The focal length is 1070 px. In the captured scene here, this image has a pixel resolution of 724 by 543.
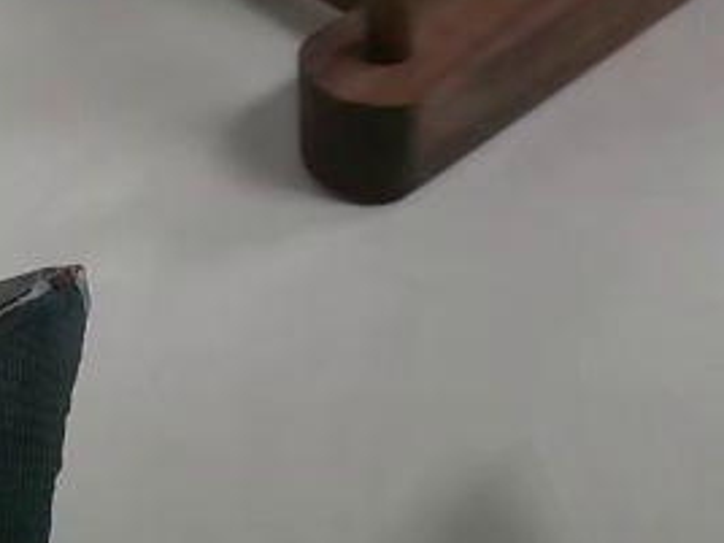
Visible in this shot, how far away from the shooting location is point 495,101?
177mm

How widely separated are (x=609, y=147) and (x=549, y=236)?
26 mm

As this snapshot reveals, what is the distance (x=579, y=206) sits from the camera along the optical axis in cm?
17.8

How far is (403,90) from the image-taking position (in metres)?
0.158

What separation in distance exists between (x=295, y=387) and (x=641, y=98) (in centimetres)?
9.3

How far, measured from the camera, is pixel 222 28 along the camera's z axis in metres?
0.203

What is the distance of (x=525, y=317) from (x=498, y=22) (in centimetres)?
4.9

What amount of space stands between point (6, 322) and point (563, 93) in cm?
13.4

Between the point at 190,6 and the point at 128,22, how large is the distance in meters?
0.013

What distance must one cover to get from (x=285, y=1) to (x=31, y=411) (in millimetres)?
139

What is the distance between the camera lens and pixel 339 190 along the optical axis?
6.77 inches

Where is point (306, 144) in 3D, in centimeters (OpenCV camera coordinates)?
(-0.9, -2.0, 17.0)

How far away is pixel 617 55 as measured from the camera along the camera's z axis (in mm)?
204

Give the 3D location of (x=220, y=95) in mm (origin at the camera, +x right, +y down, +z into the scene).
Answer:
(-25, -32, 189)

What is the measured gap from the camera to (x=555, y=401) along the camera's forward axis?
147mm

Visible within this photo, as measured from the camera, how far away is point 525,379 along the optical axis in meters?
0.150

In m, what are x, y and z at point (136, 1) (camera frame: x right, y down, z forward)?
(-0.044, -0.054, 0.208)

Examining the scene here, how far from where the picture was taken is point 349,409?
0.145 metres
